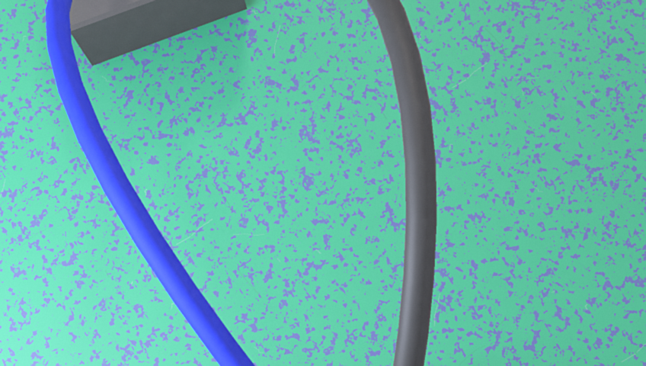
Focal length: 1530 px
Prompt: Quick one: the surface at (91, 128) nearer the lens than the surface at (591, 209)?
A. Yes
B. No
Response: A

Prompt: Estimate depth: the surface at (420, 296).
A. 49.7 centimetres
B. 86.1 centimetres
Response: A

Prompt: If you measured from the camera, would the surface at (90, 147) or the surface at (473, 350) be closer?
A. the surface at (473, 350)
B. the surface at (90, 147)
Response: B

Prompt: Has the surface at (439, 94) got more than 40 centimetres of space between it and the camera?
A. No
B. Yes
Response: B

